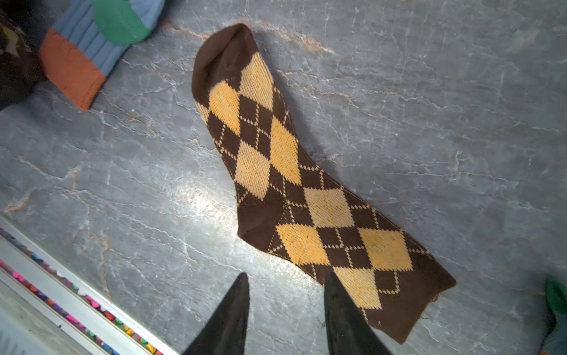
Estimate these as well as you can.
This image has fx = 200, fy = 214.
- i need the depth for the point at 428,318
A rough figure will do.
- 17cm
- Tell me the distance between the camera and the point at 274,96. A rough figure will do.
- 17cm
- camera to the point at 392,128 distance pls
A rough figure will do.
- 16cm
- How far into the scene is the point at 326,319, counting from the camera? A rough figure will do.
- 9cm
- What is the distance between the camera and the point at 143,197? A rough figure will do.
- 19cm
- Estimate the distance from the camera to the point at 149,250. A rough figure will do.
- 19cm
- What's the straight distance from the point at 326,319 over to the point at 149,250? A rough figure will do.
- 18cm
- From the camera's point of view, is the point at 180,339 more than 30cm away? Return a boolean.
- false
